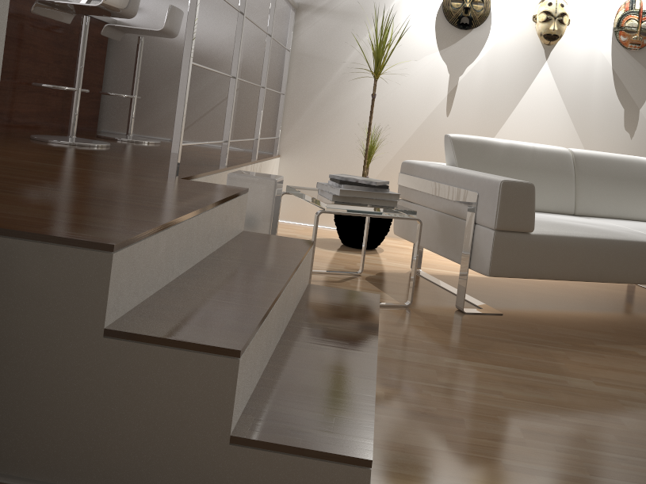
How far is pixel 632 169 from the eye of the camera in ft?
12.4

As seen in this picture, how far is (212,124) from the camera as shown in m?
4.72

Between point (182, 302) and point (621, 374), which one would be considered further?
point (621, 374)

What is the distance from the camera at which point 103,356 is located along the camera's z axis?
50.5 inches

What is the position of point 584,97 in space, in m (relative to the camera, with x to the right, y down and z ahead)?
(1.71, -0.94, 4.46)

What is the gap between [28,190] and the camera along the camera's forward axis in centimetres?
174

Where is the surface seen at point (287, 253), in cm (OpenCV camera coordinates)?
(-11, 3, 216)

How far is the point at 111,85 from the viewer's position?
4737 mm

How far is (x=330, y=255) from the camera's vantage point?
12.5 feet

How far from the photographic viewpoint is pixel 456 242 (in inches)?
119

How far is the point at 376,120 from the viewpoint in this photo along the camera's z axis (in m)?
4.61

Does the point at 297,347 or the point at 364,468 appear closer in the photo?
the point at 364,468

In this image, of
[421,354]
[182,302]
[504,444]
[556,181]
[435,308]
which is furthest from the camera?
[556,181]

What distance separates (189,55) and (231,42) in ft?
7.72

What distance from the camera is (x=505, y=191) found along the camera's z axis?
2.75 metres

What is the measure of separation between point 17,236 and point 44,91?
9.74ft

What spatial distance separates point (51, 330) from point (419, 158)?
11.8ft

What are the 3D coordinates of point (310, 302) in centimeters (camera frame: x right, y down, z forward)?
(-4, 19, 222)

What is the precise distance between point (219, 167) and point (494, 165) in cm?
136

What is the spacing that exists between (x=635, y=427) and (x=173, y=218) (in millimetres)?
1365

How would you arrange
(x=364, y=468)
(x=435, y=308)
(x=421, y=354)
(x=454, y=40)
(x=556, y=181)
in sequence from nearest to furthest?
1. (x=364, y=468)
2. (x=421, y=354)
3. (x=435, y=308)
4. (x=556, y=181)
5. (x=454, y=40)

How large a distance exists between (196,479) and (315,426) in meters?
0.23

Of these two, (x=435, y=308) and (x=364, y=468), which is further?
(x=435, y=308)
